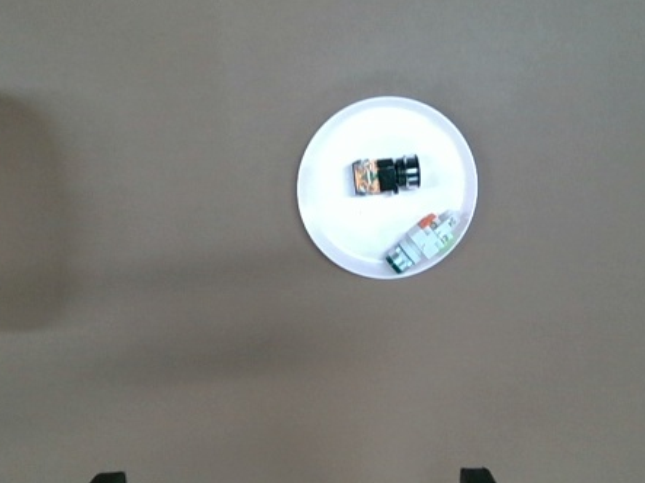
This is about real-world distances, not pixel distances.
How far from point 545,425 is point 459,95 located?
38.4cm

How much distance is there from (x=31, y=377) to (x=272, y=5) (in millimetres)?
489

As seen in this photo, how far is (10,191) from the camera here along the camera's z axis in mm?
607

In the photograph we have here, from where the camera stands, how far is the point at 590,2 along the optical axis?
0.56 meters

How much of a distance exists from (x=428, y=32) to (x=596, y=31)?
167mm

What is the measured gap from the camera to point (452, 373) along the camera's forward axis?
2.053 feet

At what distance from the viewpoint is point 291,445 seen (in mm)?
644

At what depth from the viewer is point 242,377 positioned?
0.63m

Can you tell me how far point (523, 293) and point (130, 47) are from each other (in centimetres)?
48.5

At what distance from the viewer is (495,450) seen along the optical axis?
2.096ft

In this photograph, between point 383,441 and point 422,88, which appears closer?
point 422,88

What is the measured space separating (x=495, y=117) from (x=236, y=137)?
0.27 metres

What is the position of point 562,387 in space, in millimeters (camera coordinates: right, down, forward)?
(273, 166, 625)

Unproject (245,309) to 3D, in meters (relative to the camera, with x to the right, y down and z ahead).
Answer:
(-0.085, 0.075, 0.620)

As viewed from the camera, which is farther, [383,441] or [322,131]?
[383,441]

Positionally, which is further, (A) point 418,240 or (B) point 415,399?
(B) point 415,399

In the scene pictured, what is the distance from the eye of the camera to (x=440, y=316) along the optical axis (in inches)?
24.26

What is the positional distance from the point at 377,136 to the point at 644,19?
28.6cm

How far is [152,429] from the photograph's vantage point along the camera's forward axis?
0.65 metres

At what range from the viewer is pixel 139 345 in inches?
24.82

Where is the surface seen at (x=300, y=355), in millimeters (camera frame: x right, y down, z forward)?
(-24, 129, 627)
